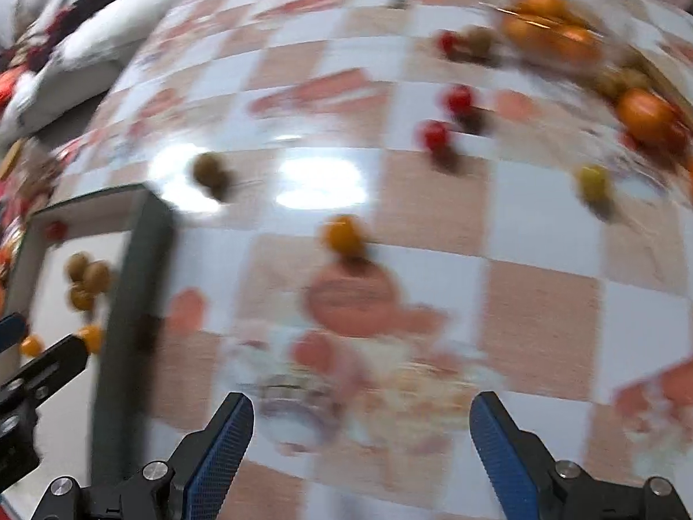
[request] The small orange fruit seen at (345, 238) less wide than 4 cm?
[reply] Yep.
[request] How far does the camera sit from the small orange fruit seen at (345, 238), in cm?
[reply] 17.5 cm.
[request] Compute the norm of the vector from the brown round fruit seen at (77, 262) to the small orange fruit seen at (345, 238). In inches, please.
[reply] 8.4 in.
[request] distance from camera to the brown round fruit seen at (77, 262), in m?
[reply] 0.210 m.
